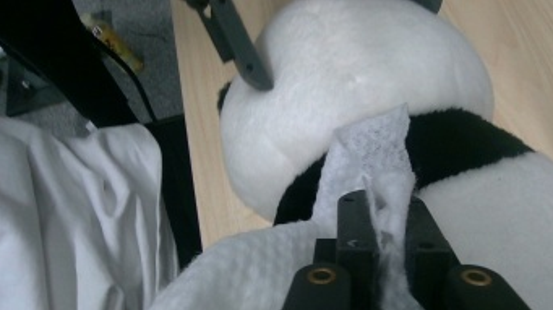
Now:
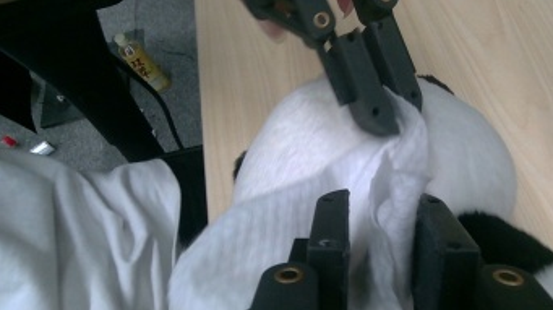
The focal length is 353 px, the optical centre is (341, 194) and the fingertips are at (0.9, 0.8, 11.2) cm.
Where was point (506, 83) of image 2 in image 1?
[477, 24]
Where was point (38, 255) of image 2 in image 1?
[17, 208]
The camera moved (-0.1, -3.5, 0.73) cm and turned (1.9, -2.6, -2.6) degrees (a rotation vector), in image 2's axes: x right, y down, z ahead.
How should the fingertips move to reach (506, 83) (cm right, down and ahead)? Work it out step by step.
In image 1: (477, 24)
Lens distortion: small
Corrected for the turn = (477, 24) rotated by (-1.9, 2.6, 2.6) degrees = (501, 42)
Disparity in y = 42 - 83 = -41 px
Pixels from centre = 42 - 194 = -152 px
Depth = (focal length * move down - pixels from centre * move ahead) / disparity = (353 * (-3.5) - (-152) * 0.73) / (-41) = (-1235.5 - (-110.96)) / (-41) = -1124.54 / (-41) = 27.4 cm
Right of the camera ≈ 13.0 cm
Down from the camera ≈ -8.6 cm
Offset = (right, down, depth) - fingertips = (13.0, -8.6, 27.4) - (0.9, 0.8, 11.2) = (12.1, -9.4, 16.2) cm
Between the fingers? no
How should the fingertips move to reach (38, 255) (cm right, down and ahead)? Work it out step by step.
In image 1: (17, 208)
Lens distortion: small
Corrected for the turn = (17, 208) rotated by (-1.9, 2.6, 2.6) degrees = (44, 205)
Disparity in y = 205 - 255 = -50 px
Pixels from centre = 205 - 194 = 11 px
Depth = (focal length * move down - pixels from centre * move ahead) / disparity = (353 * (-3.5) - 11 * 0.73) / (-50) = (-1235.5 - 8.03) / (-50) = -1243.53 / (-50) = 24.9 cm
Right of the camera ≈ -21.6 cm
Down from the camera ≈ 4.4 cm
Offset = (right, down, depth) - fingertips = (-21.6, 4.4, 24.9) - (0.9, 0.8, 11.2) = (-22.5, 3.6, 13.7) cm
Between the fingers? no
